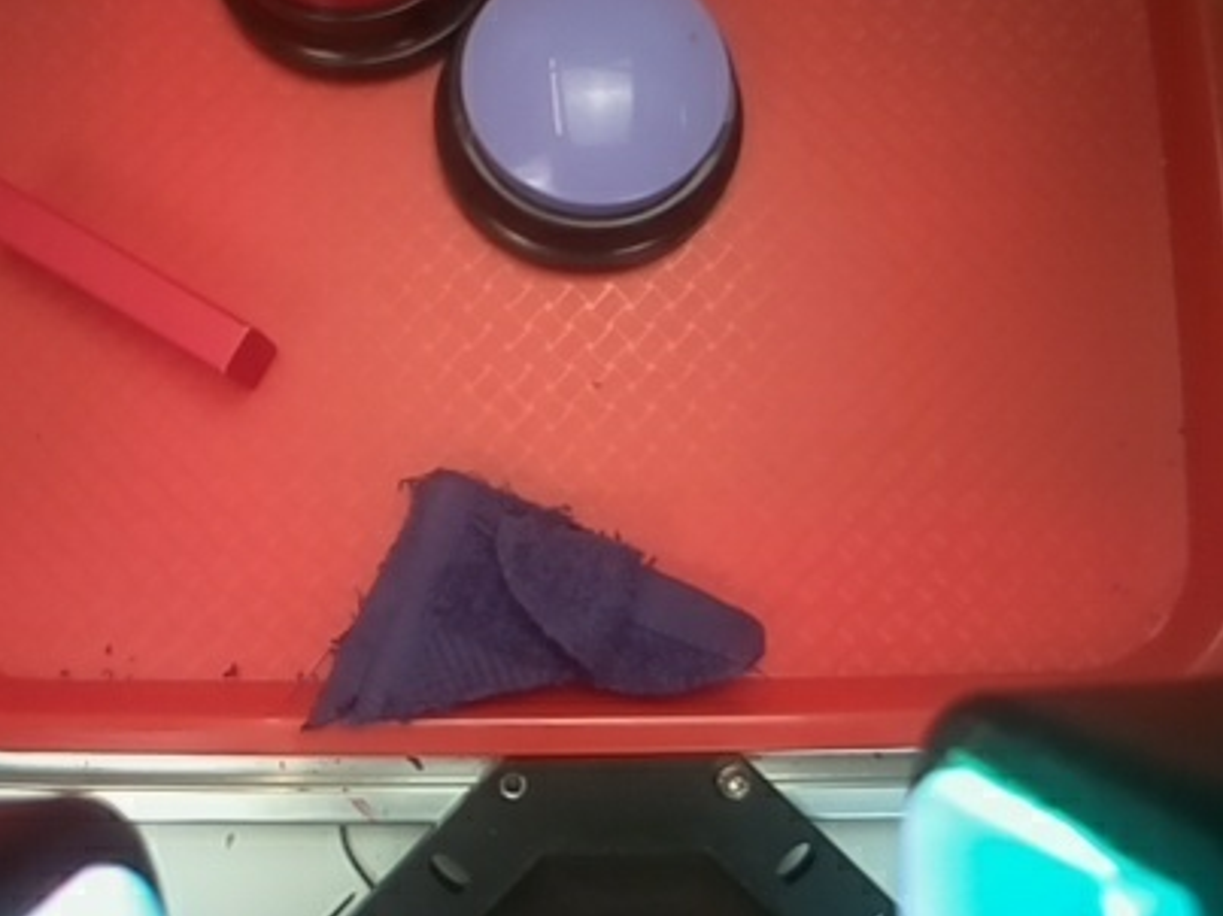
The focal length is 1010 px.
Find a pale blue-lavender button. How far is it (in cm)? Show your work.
Position in the image: (593, 95)
Endpoints: (447, 94), (735, 94)
Size in the image = 735 − 447 = 288 px
Actual size ≈ 7.5 cm
Distance = focal length × actual size ÷ size in the image = 1010 × 7.5 ÷ 288 = 26.3 cm
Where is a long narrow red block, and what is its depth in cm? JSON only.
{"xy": [110, 277], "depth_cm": 25.9}
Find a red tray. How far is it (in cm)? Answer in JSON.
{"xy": [990, 362], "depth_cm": 29.1}
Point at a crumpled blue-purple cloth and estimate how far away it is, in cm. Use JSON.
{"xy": [535, 605], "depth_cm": 26.2}
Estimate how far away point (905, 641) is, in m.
0.286
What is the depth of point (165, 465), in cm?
28.4
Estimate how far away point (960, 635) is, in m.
0.286
